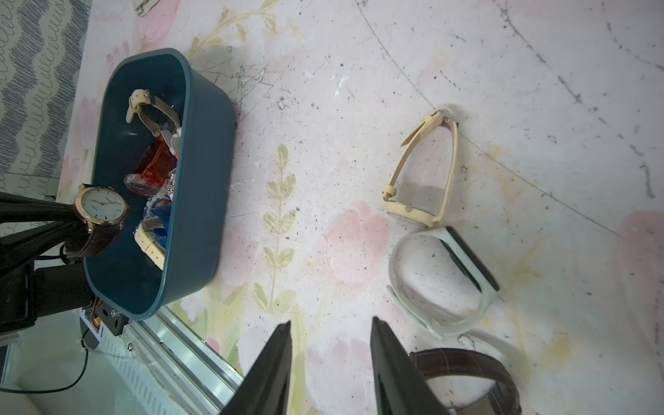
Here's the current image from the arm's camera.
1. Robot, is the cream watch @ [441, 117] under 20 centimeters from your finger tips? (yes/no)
Yes
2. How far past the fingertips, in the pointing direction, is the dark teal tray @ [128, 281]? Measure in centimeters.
About 13.0 centimeters.
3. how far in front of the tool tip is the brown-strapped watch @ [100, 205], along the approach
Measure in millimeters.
Looks like 139 millimeters.
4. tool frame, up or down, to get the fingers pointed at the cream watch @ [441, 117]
Move the gripper up.
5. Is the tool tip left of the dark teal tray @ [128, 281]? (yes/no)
No
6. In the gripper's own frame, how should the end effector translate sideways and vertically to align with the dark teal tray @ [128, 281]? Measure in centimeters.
Go 22.4 centimeters left and 10.0 centimeters down.
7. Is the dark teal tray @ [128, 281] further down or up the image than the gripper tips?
The dark teal tray @ [128, 281] is further up in the image.
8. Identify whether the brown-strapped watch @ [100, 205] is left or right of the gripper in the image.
For the brown-strapped watch @ [100, 205], it's left.
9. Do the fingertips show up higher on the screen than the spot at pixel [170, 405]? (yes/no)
Yes.
